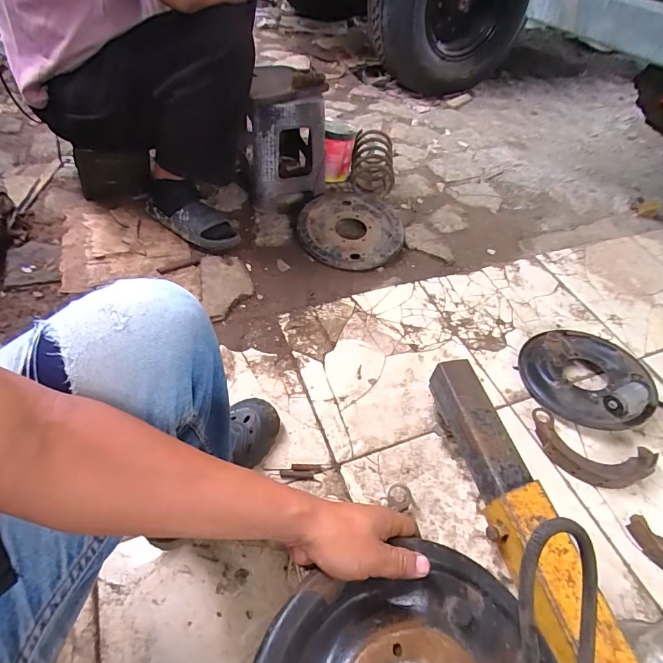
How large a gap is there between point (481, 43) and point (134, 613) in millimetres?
2315

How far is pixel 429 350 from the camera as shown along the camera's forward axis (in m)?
0.949

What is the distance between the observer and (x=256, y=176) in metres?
1.157

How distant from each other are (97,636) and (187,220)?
865mm

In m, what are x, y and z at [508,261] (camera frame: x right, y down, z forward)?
(0.512, -0.202, 1.179)

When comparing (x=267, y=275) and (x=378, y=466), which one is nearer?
(x=378, y=466)

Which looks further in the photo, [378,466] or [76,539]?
[378,466]

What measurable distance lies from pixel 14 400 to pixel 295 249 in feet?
3.011

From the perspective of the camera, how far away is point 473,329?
1.015m

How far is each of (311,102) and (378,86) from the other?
3.623ft

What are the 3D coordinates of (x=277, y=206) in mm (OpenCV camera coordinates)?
(-161, -372, 1210)

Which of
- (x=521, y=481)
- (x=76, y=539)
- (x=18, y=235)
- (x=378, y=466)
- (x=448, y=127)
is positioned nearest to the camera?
(x=76, y=539)

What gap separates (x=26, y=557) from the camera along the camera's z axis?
0.991 ft

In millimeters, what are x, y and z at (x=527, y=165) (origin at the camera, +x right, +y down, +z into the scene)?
(735, -622, 1526)

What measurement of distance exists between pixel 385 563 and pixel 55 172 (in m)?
1.359

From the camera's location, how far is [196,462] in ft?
1.036

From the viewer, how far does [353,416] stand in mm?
824

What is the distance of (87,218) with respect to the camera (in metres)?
1.066

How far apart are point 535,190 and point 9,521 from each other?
5.433ft

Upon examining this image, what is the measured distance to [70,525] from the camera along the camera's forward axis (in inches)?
11.01

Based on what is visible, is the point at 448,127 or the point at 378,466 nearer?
the point at 378,466

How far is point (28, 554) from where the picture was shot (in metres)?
0.303

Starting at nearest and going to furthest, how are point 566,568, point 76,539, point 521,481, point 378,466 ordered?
point 76,539 → point 566,568 → point 521,481 → point 378,466
